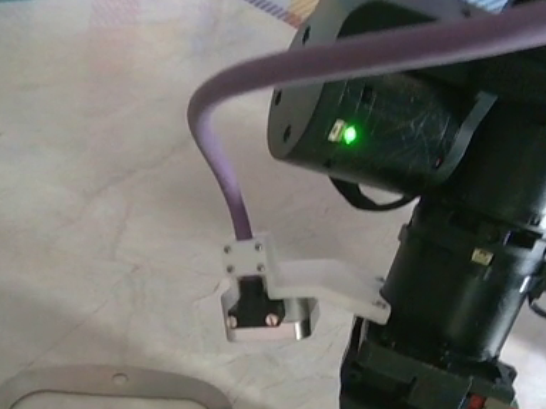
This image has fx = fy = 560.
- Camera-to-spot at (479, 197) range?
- Measured from the camera, the spot at (479, 197) is 0.212 m away.
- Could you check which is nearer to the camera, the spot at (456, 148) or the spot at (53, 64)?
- Between the spot at (456, 148) and the spot at (53, 64), the one that comes first in depth is the spot at (456, 148).
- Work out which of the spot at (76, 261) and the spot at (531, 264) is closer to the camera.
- Between the spot at (76, 261) and the spot at (531, 264), the one more in the foreground is the spot at (531, 264).
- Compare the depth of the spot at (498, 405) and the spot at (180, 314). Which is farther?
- Seen from the camera, of the spot at (498, 405) and the spot at (180, 314) the further one is the spot at (180, 314).
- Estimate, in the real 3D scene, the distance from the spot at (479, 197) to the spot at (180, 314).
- The distance of the spot at (479, 197) from the spot at (180, 314) is about 0.201 m.
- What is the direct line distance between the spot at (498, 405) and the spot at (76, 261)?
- The Euclidean distance from the spot at (498, 405) to the spot at (76, 261) measures 0.261 m.
